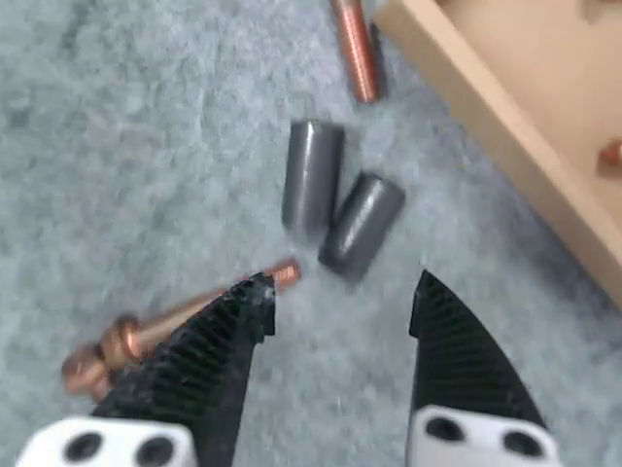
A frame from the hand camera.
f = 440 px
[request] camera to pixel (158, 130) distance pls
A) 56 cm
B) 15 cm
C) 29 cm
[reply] B
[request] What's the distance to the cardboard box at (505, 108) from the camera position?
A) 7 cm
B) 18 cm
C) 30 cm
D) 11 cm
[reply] D
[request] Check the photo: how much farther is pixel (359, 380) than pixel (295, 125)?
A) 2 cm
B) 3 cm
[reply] B
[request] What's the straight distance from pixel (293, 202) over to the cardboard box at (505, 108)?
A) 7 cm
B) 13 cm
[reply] A
